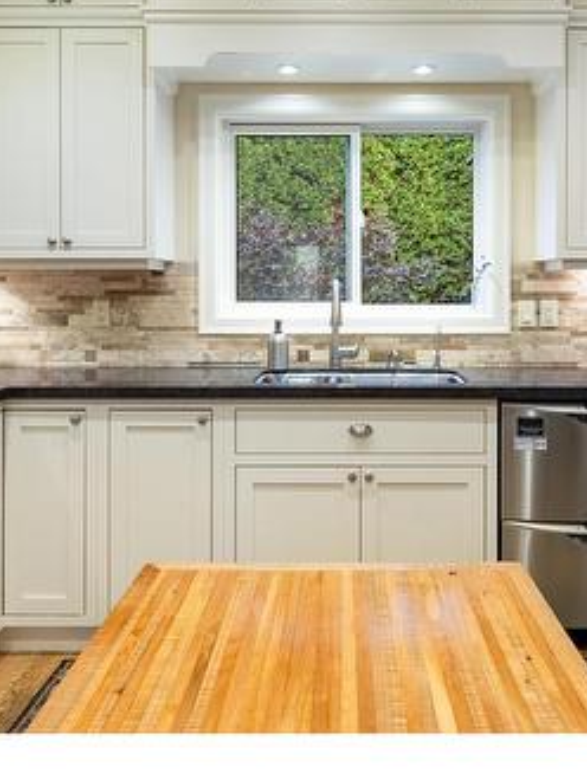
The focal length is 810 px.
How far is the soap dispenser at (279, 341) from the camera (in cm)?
314.6
